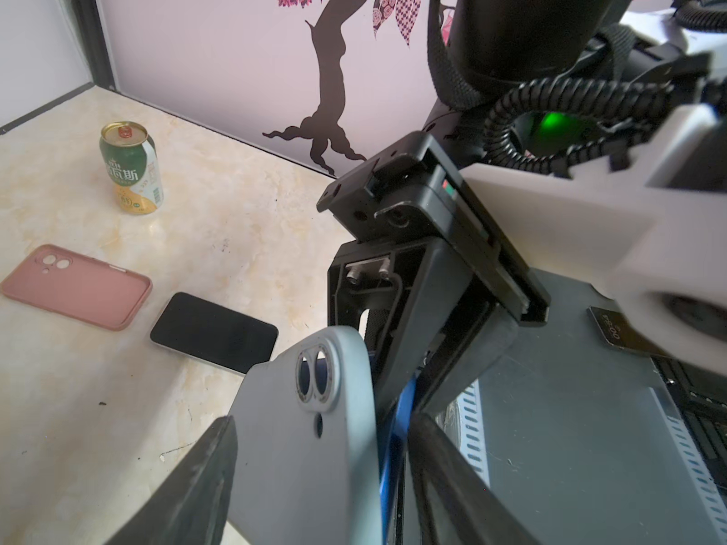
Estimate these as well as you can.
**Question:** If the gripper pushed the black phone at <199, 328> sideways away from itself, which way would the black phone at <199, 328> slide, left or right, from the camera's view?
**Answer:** Left

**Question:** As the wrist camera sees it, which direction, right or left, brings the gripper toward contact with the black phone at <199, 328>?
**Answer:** Left

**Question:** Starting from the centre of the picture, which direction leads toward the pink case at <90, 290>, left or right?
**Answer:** Left

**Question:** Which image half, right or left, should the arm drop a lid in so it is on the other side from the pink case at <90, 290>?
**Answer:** Right

